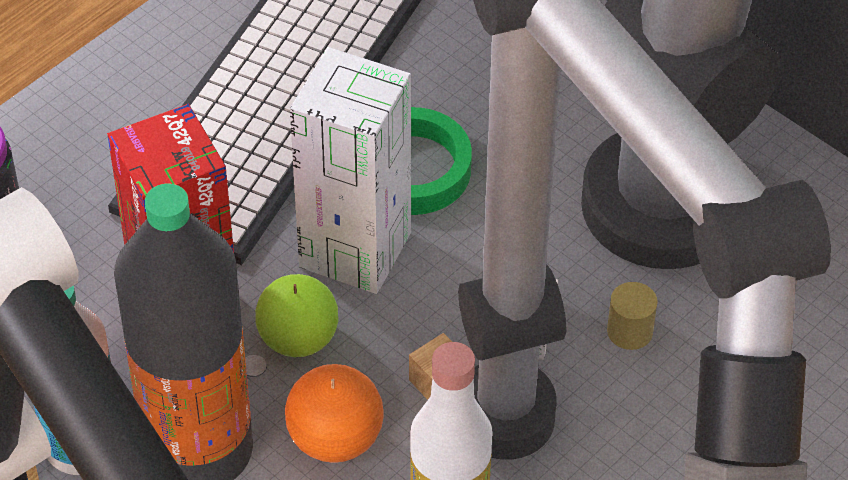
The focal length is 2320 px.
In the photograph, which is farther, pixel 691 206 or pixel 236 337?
pixel 236 337

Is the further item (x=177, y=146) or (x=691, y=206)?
(x=177, y=146)

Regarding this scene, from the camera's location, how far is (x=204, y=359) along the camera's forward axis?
5.560 feet

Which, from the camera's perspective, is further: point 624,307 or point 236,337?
point 624,307

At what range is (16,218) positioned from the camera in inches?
52.13

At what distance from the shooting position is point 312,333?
6.137 feet

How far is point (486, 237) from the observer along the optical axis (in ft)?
5.50

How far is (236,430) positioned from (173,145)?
225 millimetres

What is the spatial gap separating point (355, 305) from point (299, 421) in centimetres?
16.8

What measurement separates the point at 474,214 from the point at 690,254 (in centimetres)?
19.1

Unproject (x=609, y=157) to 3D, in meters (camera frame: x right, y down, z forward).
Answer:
(0.160, -0.071, 2.001)

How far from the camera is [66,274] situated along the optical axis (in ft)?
4.38

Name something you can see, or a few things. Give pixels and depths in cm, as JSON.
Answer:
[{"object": "coin", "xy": [255, 365], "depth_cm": 190.3}, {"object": "cylinder", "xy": [632, 315], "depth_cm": 188.7}]

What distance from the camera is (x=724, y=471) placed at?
55.71 inches

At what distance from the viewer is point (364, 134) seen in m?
1.79

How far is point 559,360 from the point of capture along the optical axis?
1.91 meters

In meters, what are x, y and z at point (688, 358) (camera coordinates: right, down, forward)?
(0.218, 0.098, 1.913)

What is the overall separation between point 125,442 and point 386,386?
601 millimetres
